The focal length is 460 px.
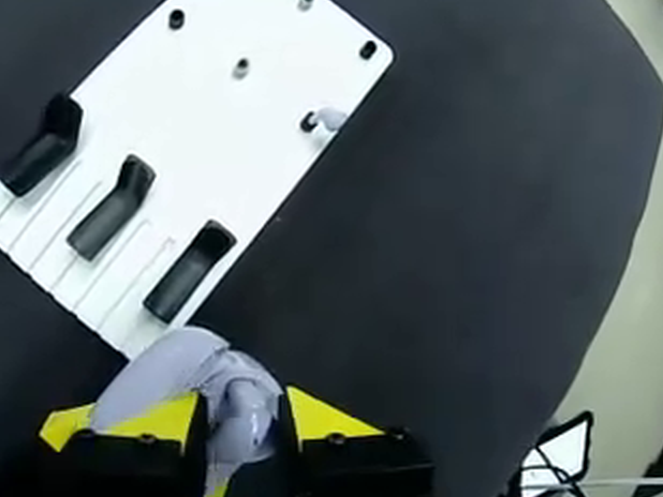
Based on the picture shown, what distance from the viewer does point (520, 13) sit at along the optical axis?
0.40 m

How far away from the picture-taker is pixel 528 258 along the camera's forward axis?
1.231 feet

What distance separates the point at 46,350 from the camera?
9.69 inches

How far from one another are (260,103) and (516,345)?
0.941 ft

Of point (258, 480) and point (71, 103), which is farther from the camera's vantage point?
point (258, 480)

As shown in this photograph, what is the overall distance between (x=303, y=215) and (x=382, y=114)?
102 mm

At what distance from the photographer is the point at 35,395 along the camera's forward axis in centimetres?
24.1

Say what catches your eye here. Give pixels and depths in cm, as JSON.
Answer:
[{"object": "white board", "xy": [241, 86], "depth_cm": 29.5}]

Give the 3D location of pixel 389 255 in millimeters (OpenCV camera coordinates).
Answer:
(42, 6, 329)

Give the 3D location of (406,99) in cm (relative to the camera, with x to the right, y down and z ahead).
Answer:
(6.2, -11.6, 34.3)

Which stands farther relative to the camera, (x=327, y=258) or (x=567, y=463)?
(x=567, y=463)

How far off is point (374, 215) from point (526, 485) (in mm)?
804

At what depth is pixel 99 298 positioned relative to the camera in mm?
257

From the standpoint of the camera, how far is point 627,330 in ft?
4.31

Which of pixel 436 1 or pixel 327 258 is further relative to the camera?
pixel 436 1

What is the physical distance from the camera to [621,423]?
130.4 cm

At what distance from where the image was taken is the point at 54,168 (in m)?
0.24

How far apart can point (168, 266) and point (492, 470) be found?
325 mm
